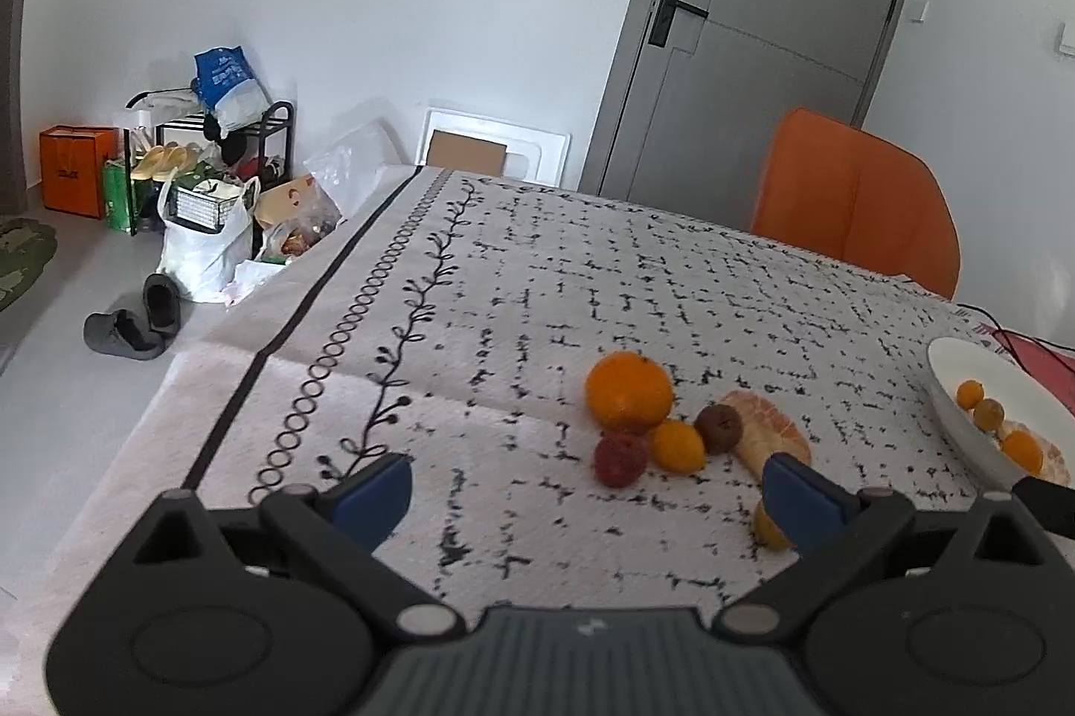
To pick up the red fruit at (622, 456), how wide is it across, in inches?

1.0 inches

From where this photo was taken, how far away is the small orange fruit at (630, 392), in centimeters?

26.2 centimeters

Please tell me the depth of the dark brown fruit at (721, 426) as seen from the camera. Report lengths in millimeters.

271 millimeters

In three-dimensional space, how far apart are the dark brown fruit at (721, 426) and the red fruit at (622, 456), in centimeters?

6.2 centimeters

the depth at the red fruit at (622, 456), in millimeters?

239 millimeters

